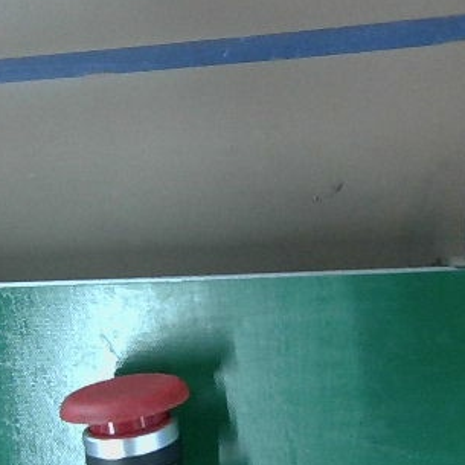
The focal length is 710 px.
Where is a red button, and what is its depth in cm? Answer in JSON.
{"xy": [122, 404], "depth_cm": 21.1}
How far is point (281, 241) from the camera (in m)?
0.290
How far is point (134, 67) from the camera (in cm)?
29.7
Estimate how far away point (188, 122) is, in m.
0.294
